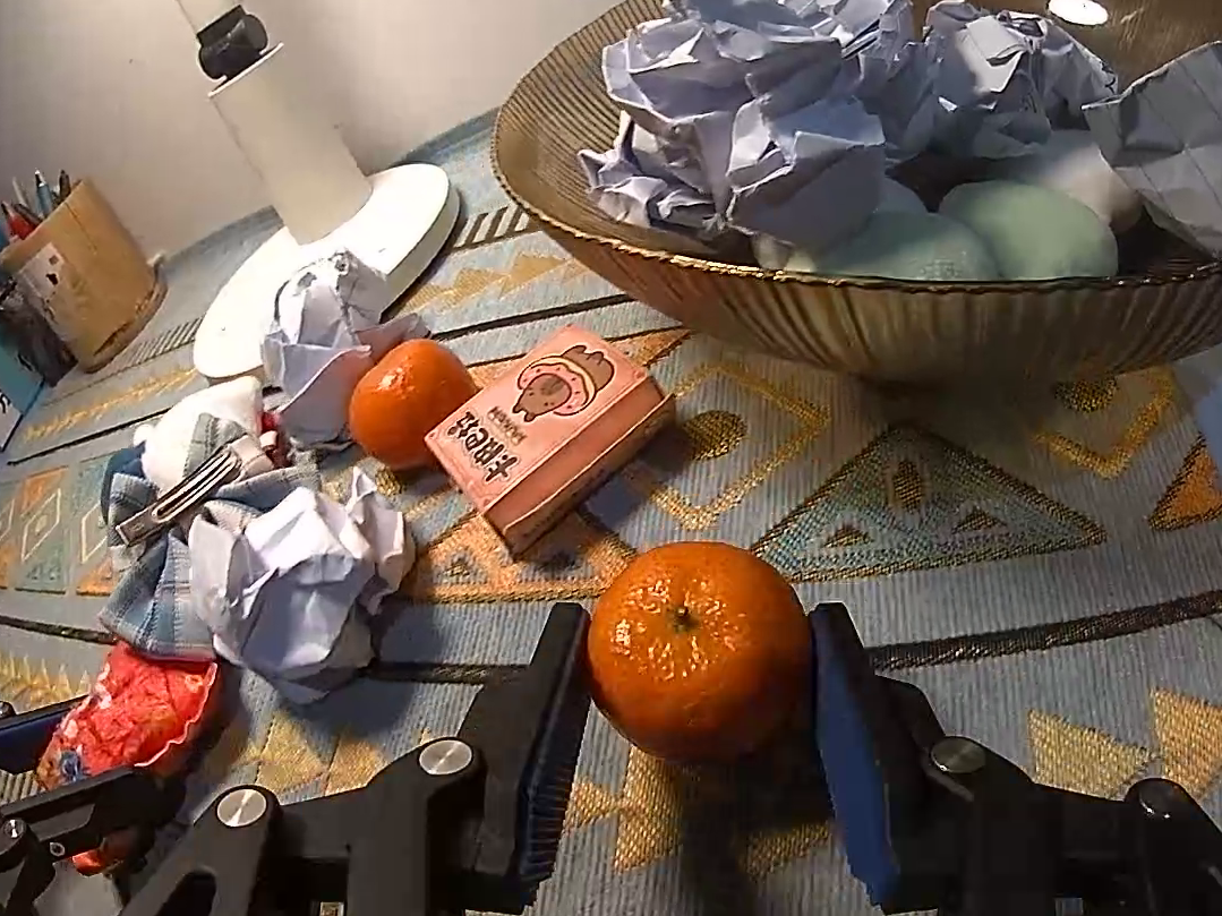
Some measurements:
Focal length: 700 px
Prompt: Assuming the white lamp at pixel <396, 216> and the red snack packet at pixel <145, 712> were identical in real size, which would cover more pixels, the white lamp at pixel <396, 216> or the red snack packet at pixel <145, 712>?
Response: the red snack packet

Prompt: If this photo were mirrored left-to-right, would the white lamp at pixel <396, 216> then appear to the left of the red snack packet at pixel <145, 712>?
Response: yes

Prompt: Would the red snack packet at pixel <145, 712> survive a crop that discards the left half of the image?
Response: no

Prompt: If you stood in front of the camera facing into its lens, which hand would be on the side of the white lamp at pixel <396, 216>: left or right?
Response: right

